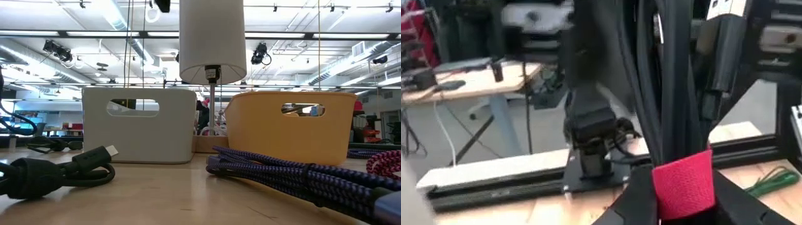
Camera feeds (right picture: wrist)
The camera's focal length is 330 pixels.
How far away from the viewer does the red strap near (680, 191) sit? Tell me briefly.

From the viewpoint of this photo, the red strap near (680, 191) is 8cm away.

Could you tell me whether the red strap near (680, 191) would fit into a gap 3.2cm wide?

yep

